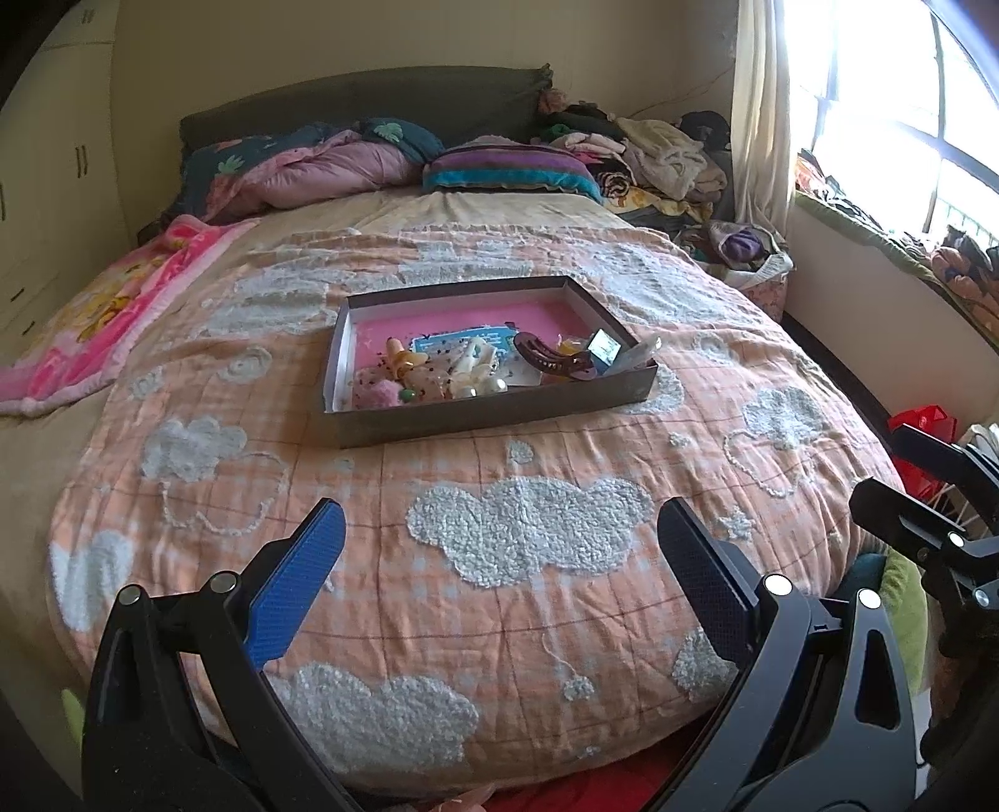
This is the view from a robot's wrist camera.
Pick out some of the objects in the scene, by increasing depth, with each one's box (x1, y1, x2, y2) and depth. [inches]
1. pink blanket: [49, 224, 899, 797], 8.6 in
2. shallow gray box: [308, 276, 657, 448], 11.4 in
3. pink fluffy ball: [354, 379, 403, 409], 12.0 in
4. brown hair clip: [513, 332, 598, 380], 13.1 in
5. blue card: [411, 325, 518, 363], 17.1 in
6. striped pillow: [423, 139, 602, 203], 44.4 in
7. clothes pile: [675, 220, 793, 322], 50.6 in
8. clothes pile: [538, 89, 730, 234], 56.3 in

